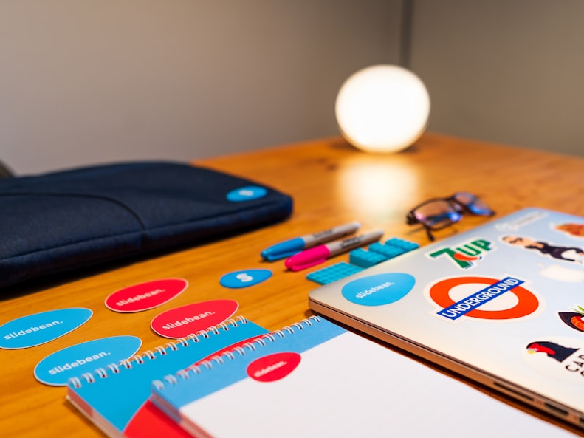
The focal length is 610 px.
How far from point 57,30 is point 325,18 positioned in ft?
3.17

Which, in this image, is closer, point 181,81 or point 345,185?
point 345,185

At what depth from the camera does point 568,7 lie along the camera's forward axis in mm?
1808

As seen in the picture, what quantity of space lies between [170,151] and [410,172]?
0.95 m

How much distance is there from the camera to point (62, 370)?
50cm

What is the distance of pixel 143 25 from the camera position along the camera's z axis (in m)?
1.72

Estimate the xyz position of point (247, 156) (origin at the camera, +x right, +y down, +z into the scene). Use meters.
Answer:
(-0.09, -0.13, 1.29)

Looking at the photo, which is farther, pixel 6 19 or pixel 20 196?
pixel 6 19

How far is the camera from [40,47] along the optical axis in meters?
1.55

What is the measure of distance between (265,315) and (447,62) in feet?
5.97

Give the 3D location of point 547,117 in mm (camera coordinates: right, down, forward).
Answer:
(825, -329, 1944)

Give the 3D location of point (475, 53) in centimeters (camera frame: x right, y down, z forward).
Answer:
(64, -57, 209)

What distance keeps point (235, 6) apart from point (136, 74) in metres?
0.40

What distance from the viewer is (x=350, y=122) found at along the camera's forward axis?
127cm

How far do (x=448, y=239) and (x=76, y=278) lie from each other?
44 cm

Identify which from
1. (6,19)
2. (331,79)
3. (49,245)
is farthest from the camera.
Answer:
(331,79)

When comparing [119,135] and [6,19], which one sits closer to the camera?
[6,19]

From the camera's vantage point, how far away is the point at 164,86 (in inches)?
71.4

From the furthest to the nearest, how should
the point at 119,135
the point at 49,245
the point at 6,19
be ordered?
the point at 119,135, the point at 6,19, the point at 49,245

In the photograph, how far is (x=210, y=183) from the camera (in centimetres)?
90

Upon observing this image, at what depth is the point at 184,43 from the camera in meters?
1.82

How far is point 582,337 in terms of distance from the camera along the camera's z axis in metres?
0.50

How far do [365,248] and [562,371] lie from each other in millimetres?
352
